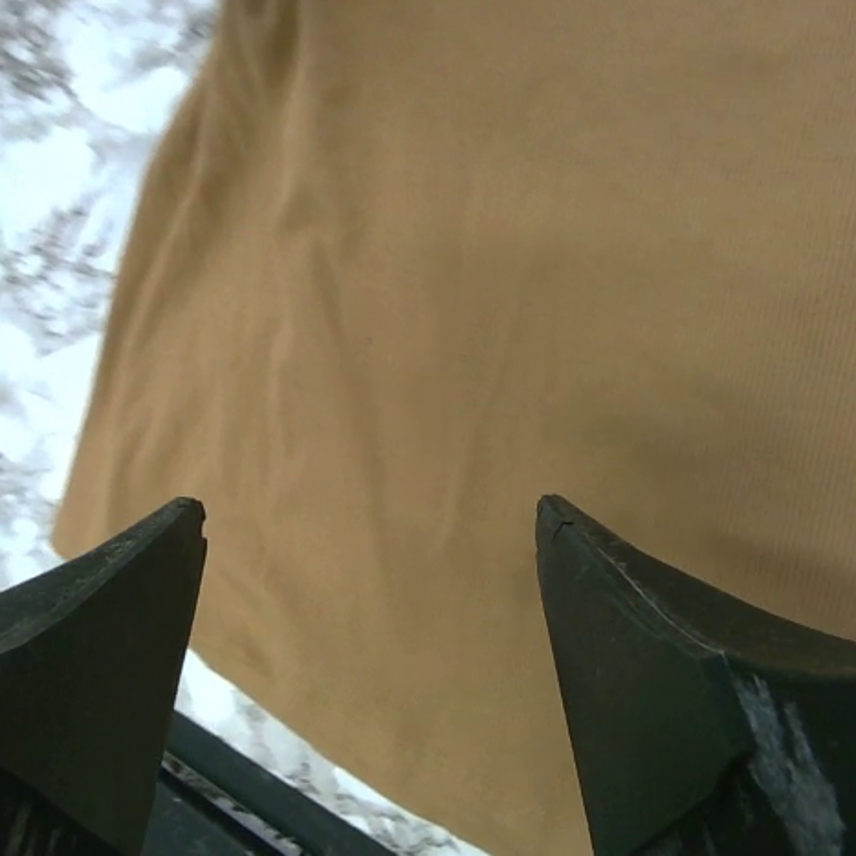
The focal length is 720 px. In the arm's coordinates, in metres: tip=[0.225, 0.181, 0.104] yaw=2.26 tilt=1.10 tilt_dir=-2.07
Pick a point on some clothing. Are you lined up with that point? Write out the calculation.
Clothing: pixel (486, 242)
Going straight down, the gripper lands at: (543, 505)
Error right in the image: about -0.015 m
Error up in the image: about 0.085 m
Image right, in the arm's axes = (cos(yaw), sin(yaw)) = (cos(2.26), sin(2.26)) = (-0.636, 0.772)
Image up, in the arm's axes = (-sin(yaw), cos(yaw)) = (-0.772, -0.636)
Move = error right * image right + error up * image up = -0.015 * (-0.636, 0.772) + 0.085 * (-0.772, -0.636) = (-0.056, -0.066) m
Target = tip + move = (0.225, 0.181) + (-0.056, -0.066) = (0.169, 0.115) m
Distance to move = sqrt((-0.056)^2 + (-0.066)^2) = 0.087 m
Lined up (within 0.02 m)? 0.087 >= 0.02, so no
